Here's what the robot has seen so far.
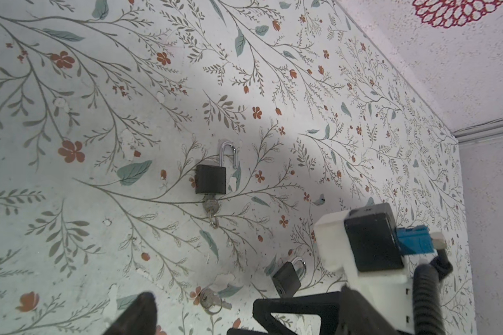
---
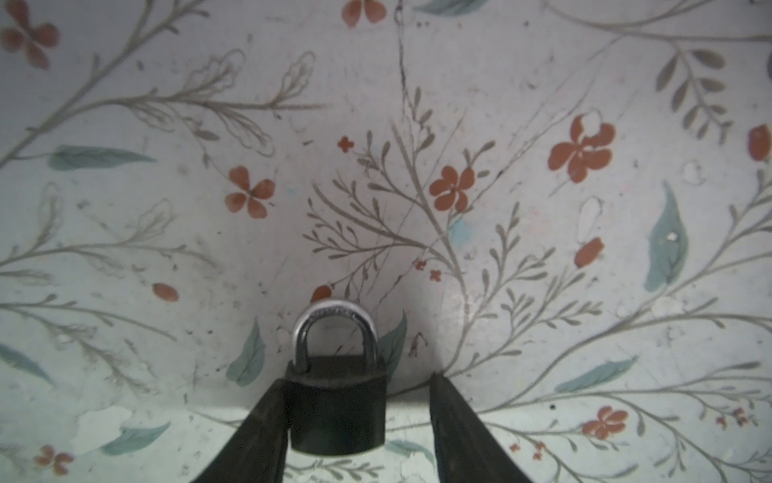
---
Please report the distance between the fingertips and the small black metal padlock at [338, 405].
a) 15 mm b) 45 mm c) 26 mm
a
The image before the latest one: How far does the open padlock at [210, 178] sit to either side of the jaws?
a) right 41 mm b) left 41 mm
b
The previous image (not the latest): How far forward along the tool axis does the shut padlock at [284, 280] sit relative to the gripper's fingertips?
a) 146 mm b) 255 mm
a
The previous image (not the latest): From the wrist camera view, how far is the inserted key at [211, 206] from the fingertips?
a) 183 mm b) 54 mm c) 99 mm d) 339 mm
a
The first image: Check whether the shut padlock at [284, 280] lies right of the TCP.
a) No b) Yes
b
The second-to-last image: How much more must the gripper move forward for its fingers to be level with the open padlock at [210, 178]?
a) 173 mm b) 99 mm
a
